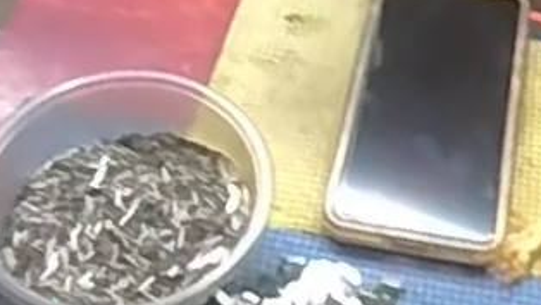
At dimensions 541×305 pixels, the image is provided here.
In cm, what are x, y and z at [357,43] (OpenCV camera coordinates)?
(4.2, -5.2, 52.0)

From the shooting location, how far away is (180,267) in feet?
1.38

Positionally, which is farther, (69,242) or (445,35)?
(445,35)

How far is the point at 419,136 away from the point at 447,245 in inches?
2.18

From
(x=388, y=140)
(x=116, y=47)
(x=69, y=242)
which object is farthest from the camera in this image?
(x=116, y=47)

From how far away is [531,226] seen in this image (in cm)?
45.5

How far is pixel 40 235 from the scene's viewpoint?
0.44 metres

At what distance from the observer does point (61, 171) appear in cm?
45.8

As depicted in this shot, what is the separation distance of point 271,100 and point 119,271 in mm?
123

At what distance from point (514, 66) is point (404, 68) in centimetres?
5.2

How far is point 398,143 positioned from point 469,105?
1.51 inches

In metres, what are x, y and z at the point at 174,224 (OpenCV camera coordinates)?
(-0.038, 0.029, 0.432)

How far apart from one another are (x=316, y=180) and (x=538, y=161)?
10.1cm

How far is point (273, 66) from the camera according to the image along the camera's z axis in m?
0.52

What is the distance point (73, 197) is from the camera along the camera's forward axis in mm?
450

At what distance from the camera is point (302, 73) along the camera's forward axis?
516mm

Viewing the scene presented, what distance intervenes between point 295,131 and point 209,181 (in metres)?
0.06

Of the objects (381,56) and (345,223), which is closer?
(345,223)

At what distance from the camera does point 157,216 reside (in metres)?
0.43

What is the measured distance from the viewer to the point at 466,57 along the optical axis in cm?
50.2

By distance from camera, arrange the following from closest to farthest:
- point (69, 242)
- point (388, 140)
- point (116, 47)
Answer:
point (69, 242)
point (388, 140)
point (116, 47)

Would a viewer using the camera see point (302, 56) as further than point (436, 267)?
Yes

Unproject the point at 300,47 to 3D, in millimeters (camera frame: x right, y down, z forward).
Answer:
(15, -51, 526)
